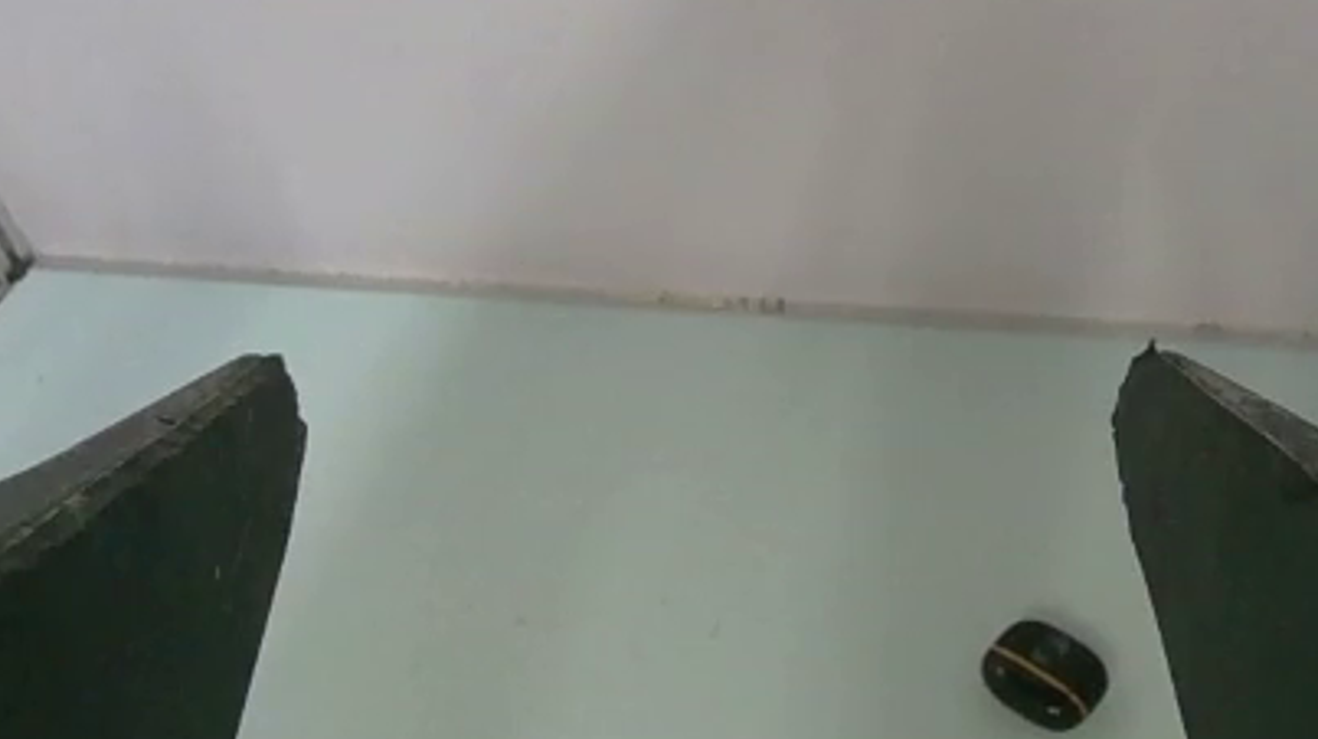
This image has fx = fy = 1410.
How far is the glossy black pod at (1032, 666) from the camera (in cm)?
59.7
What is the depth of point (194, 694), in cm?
11.8
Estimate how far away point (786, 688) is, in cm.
67.5
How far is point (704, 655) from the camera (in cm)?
69.8
